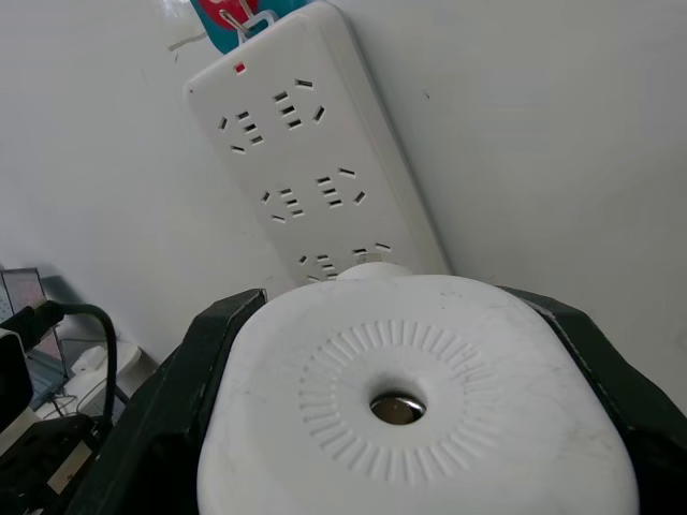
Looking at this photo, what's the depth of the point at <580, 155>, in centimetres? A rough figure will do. 16 cm.
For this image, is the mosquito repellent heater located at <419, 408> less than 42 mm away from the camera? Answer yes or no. No.
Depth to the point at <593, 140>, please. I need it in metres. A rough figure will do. 0.15 m.
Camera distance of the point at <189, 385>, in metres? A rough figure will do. 0.06 m.
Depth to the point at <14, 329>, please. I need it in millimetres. 167 mm.
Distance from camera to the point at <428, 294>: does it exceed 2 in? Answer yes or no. Yes.
